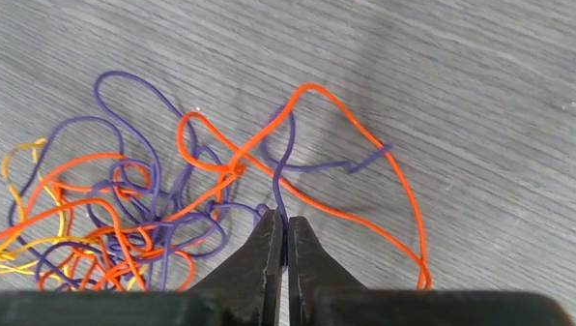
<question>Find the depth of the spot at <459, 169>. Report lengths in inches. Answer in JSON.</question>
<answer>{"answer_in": 6.1}</answer>
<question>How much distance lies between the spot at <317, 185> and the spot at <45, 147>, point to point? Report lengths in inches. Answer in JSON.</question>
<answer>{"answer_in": 5.5}</answer>
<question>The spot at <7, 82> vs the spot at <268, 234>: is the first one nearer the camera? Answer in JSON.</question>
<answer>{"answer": false}</answer>
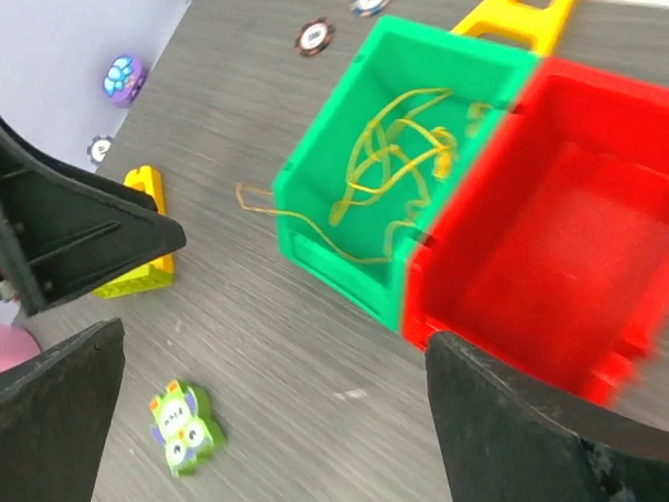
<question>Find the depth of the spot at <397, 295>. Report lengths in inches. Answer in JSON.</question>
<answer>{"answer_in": 13.5}</answer>
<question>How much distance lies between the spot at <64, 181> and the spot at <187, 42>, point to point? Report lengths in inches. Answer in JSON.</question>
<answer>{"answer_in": 17.3}</answer>
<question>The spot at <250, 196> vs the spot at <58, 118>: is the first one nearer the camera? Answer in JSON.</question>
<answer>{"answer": true}</answer>
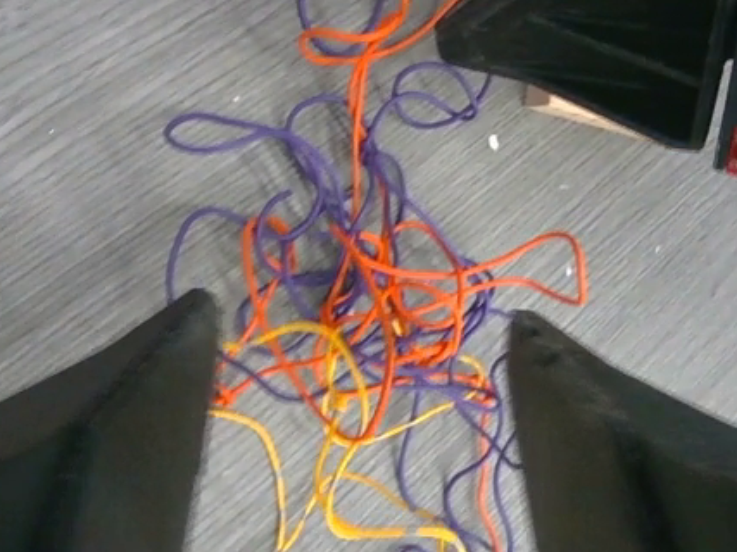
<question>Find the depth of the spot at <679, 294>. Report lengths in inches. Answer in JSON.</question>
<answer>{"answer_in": 12.7}</answer>
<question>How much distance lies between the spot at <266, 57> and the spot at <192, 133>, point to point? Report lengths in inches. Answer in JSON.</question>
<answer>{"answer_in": 1.3}</answer>
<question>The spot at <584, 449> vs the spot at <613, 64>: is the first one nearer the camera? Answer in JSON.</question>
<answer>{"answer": true}</answer>
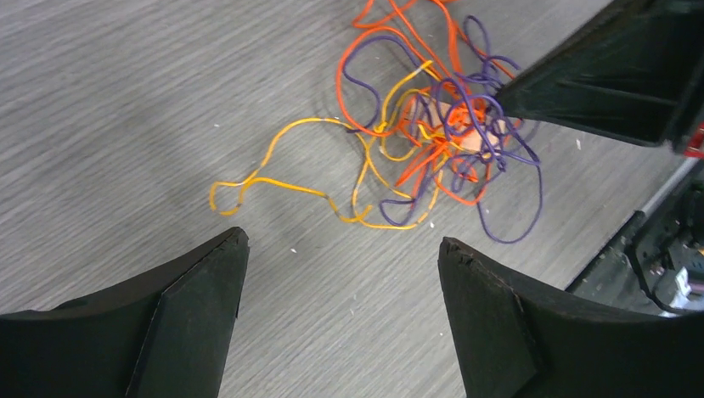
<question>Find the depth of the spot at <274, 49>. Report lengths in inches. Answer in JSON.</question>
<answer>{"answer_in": 7.7}</answer>
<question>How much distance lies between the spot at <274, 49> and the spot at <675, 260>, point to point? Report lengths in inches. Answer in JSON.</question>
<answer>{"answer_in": 16.5}</answer>
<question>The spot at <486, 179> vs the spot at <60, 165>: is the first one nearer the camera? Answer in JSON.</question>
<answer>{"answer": false}</answer>
